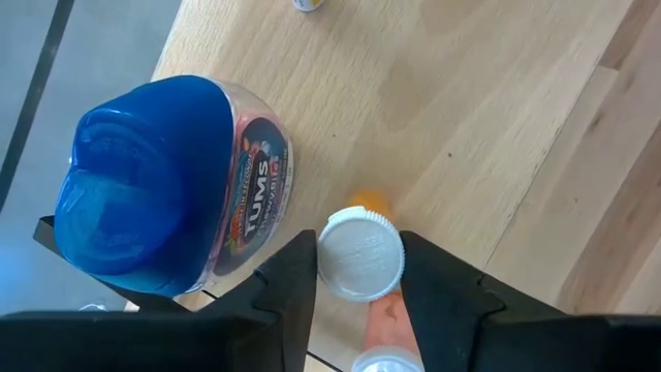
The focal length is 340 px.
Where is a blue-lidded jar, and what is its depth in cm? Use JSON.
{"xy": [165, 186], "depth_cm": 8.1}
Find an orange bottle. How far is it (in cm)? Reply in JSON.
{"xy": [362, 248], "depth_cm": 9.6}
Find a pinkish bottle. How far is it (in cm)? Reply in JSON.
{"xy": [385, 329], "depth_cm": 15.9}
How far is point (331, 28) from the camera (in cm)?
15.6
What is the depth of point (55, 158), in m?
1.376
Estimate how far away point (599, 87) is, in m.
0.270
